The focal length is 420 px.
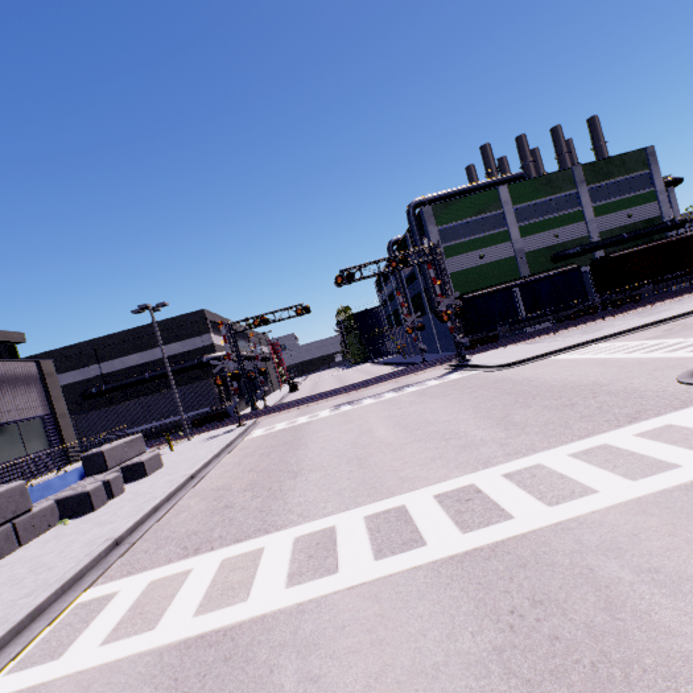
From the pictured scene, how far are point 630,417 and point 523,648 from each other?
24.5 feet

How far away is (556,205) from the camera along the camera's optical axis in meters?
43.8

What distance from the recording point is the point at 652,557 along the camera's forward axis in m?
4.57

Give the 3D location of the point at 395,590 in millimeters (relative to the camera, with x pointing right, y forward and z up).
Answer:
(638, 5299, -3182)

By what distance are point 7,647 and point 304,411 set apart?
24192 mm

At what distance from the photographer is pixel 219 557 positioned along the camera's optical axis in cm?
798

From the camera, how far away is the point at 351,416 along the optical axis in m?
21.5

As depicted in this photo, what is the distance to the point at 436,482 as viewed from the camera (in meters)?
8.78

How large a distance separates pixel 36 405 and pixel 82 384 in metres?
25.1

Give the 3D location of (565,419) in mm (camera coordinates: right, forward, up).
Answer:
(5634, 10703, -1897)

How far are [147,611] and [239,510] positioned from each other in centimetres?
415

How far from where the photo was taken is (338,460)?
1311 cm

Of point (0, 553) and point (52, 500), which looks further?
point (52, 500)

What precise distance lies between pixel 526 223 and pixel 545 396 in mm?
34768

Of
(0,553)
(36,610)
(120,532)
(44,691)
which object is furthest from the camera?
(0,553)

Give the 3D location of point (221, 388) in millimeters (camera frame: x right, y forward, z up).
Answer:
(-11452, 38621, -4001)

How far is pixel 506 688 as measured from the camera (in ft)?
11.3

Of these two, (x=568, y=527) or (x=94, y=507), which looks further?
(x=94, y=507)

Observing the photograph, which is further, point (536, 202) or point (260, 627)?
point (536, 202)

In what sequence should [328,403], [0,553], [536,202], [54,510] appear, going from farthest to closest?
[536,202]
[328,403]
[54,510]
[0,553]

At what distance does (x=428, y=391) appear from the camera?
22.8 m

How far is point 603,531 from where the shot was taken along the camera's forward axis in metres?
5.33

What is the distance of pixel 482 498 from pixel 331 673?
13.6ft
